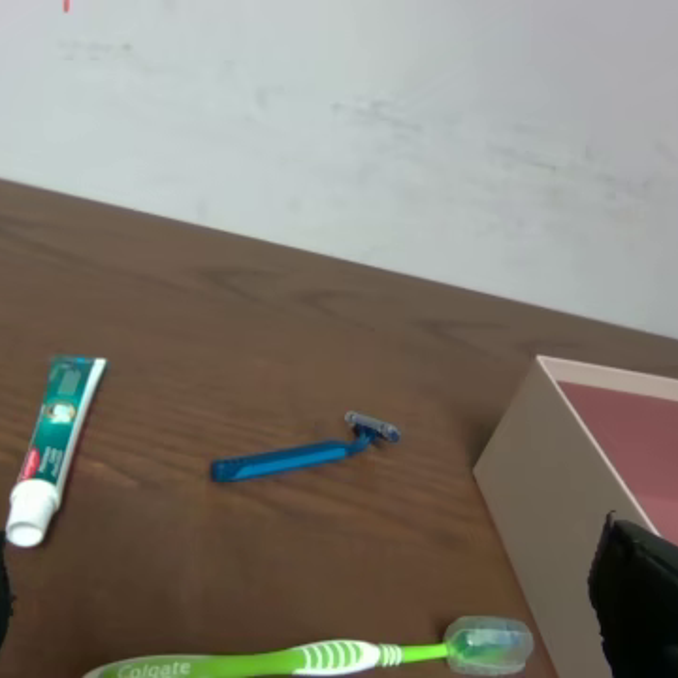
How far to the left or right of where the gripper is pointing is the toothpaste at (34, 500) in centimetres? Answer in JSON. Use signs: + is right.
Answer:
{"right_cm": -11.1}
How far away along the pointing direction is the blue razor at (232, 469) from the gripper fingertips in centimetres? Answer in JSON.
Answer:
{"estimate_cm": 19.5}
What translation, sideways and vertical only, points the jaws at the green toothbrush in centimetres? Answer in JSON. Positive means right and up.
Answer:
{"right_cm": 8.6, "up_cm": -16.6}
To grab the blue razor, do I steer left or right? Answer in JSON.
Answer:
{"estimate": "left"}
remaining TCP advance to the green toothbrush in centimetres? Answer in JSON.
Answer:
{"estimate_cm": 10.9}
